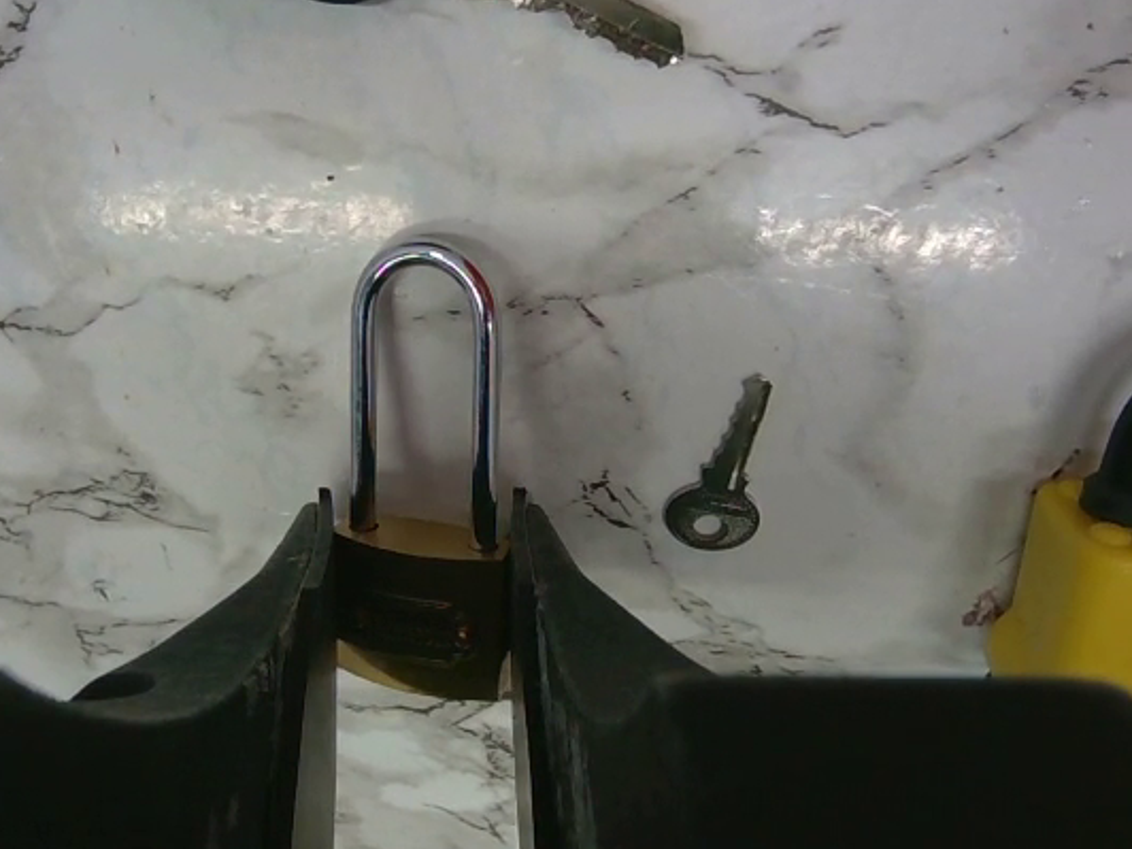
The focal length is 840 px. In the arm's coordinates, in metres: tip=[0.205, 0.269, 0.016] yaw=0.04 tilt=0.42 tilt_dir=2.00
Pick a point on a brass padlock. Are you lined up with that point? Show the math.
Brass padlock: pixel (424, 588)
Where the gripper would land: (435, 527)
Offset right in the image ~ 0.002 m
Offset up in the image ~ 0.003 m
Image right, in the arm's axes = (cos(yaw), sin(yaw)) = (cos(0.04), sin(0.04)) = (0.999, 0.040)
Image up, in the arm's axes = (-sin(yaw), cos(yaw)) = (-0.040, 0.999)
Move = offset right * image right + offset up * image up = 0.002 * (0.999, 0.040) + 0.003 * (-0.040, 0.999) = (0.002, 0.003) m
New position = tip + move = (0.205, 0.269) + (0.002, 0.003) = (0.207, 0.272) m
Length of the move = sqrt(0.002**2 + 0.003**2) = 0.004 m
Lined up (within 0.02 m)? 0.004 < 0.02, so yes
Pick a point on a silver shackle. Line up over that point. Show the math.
Silver shackle: pixel (424, 252)
Where the gripper would land: (435, 527)
Offset right in the image ~ 0.000 m
Offset up in the image ~ 0.050 m
Image right, in the arm's axes = (cos(yaw), sin(yaw)) = (cos(0.04), sin(0.04)) = (0.999, 0.040)
Image up, in the arm's axes = (-sin(yaw), cos(yaw)) = (-0.040, 0.999)
Move = offset right * image right + offset up * image up = 0.000 * (0.999, 0.040) + 0.050 * (-0.040, 0.999) = (-0.002, 0.050) m
New position = tip + move = (0.205, 0.269) + (-0.002, 0.050) = (0.203, 0.319) m
Length of the move = sqrt((-0.002)**2 + 0.050**2) = 0.050 m
Lined up to begin with (within 0.02 m)? 0.050 >= 0.02, so no
